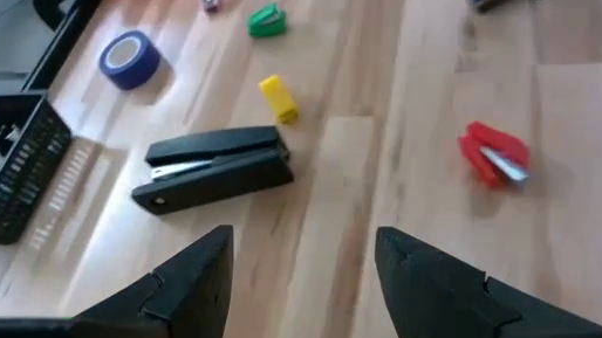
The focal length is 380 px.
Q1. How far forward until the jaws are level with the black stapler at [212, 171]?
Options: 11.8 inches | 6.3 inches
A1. 6.3 inches

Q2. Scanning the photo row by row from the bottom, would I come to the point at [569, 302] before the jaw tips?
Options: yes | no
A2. yes

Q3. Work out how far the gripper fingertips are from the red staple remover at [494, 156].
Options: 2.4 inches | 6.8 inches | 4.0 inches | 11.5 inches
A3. 6.8 inches

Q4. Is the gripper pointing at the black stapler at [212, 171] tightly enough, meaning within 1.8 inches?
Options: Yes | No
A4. No

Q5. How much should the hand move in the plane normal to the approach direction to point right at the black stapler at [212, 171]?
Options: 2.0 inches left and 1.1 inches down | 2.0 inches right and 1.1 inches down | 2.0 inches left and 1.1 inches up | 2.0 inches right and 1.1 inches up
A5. 2.0 inches left and 1.1 inches down

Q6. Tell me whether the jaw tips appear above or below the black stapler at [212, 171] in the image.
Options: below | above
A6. below

